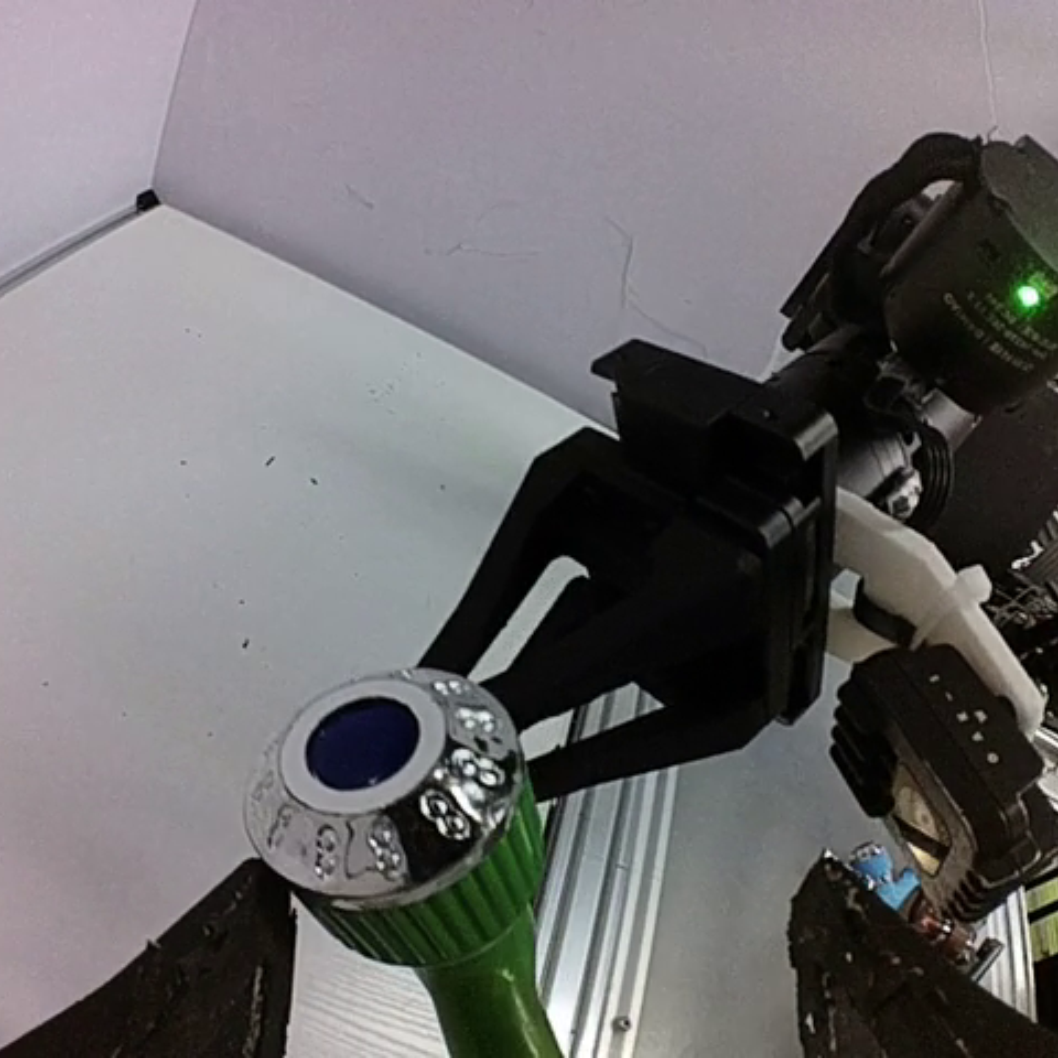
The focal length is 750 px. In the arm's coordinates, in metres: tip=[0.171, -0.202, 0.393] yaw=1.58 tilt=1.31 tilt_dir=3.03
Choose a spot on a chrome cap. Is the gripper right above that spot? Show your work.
Chrome cap: at (389, 794)
Where the gripper would land: (537, 905)
Gap right in the picture ≈ -0.026 m
Gap up in the picture ≈ 0.006 m
Picture right, in the arm's axes = (cos(yaw), sin(yaw)) = (cos(1.58), sin(1.58)) = (-0.009, 1.000)
Picture up, in the arm's axes = (-sin(yaw), cos(yaw)) = (-1.000, -0.009)
Move = gap right × picture right + gap up × picture up = -0.026 × (-0.009, 1.000) + 0.006 × (-1.000, -0.009) = (-0.006, -0.026) m
Goal = tip + move = (0.171, -0.202) + (-0.006, -0.026) = (0.165, -0.228) m
Length of the move = √((-0.006)² + (-0.026)²) = 0.027 m
Lined up (within 0.02 m)? 0.027 ≥ 0.02, so no
